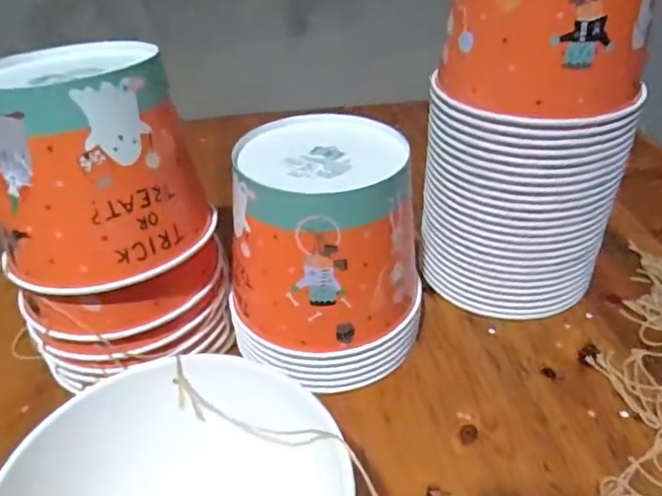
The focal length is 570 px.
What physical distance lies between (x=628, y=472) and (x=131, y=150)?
39.8cm

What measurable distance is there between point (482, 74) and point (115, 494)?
0.36 metres

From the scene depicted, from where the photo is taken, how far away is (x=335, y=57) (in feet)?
2.96

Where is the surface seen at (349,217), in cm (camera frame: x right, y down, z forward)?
(1.3, -2.1, 38.5)

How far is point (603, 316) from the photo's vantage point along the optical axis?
0.52 metres

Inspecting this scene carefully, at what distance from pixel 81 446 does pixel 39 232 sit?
0.15 m

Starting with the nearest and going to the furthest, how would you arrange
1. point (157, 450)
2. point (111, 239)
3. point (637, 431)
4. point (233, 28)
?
point (157, 450) < point (111, 239) < point (637, 431) < point (233, 28)

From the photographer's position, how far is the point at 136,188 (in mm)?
375

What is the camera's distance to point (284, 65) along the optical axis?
0.91 m

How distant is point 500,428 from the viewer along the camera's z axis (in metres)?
0.42

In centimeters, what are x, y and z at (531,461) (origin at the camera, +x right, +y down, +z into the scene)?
(14.2, 15.1, 40.2)

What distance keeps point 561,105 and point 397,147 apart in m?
0.12

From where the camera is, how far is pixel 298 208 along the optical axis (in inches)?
14.77

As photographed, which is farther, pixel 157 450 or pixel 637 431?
pixel 637 431

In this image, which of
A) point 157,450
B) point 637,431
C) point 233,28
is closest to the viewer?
point 157,450

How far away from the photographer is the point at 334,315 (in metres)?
0.42

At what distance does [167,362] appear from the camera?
1.042 feet

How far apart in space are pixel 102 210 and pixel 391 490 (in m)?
0.27

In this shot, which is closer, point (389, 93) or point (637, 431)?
point (637, 431)

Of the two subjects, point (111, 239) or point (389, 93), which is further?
point (389, 93)

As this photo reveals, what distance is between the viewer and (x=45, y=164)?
344mm

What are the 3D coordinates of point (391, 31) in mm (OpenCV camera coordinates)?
(93, -332, 867)

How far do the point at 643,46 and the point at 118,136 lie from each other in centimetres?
37.2
